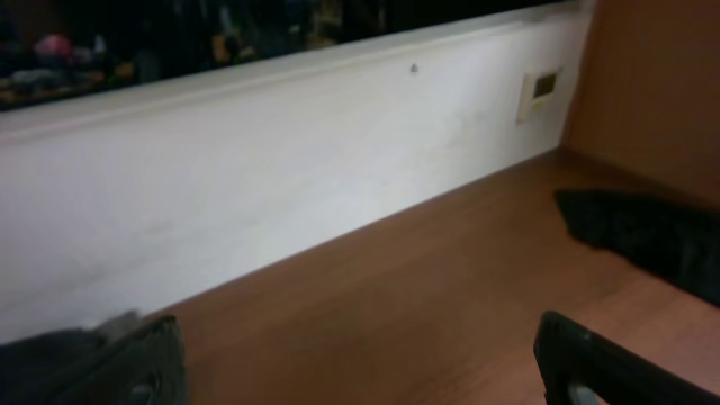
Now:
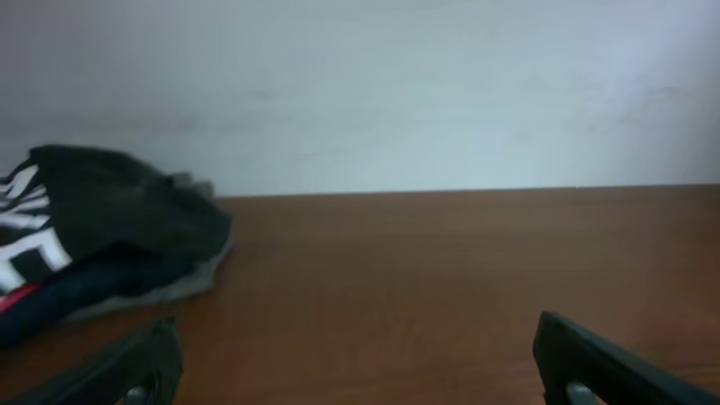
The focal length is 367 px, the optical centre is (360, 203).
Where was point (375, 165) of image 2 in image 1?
[275, 241]
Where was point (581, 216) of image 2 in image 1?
[436, 232]
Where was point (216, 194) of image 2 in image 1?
[142, 315]
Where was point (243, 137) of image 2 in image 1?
[153, 264]
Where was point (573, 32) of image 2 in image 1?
[399, 99]
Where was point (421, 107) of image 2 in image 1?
[299, 188]
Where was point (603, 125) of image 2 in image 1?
[438, 152]
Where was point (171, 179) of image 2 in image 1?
[103, 337]
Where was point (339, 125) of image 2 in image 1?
[235, 225]
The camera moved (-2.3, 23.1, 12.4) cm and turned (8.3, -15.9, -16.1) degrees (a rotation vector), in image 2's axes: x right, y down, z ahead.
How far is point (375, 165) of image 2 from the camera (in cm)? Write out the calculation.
Same point in image 1: (275, 241)
Lens distortion: small
With the camera's turn undone = (275, 241) rotated by (-8.3, 15.9, 16.1) degrees = (362, 283)
Parallax in y = 283 - 165 = 118 px
Pixels from centre = 283 - 203 = 80 px
Depth = (focal length * move down - pixels from centre * move ahead) / parallax = (367 * 23.1 - 80 * 12.4) / 118 = (8477.7 - 992) / 118 = 7485.7 / 118 = 63.4 cm
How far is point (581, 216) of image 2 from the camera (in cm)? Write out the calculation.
Same point in image 1: (436, 232)
Lens distortion: small
With the camera's turn undone = (436, 232) rotated by (-8.3, 15.9, 16.1) degrees = (533, 330)
Parallax in y = 330 - 216 = 114 px
Pixels from centre = 330 - 203 = 127 px
Depth = (focal length * move down - pixels from centre * move ahead) / parallax = (367 * 23.1 - 127 * 12.4) / 114 = (8477.7 - 1574.8) / 114 = 6902.9 / 114 = 60.6 cm
